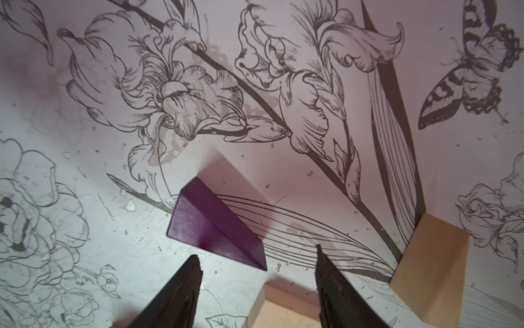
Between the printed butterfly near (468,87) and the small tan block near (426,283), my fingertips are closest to the small tan block.
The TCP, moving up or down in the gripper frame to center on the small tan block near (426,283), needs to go 3.5 cm down.
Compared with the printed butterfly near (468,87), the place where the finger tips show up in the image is lower.
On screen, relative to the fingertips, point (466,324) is lower.
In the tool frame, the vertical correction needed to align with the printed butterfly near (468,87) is 7.3 cm up.
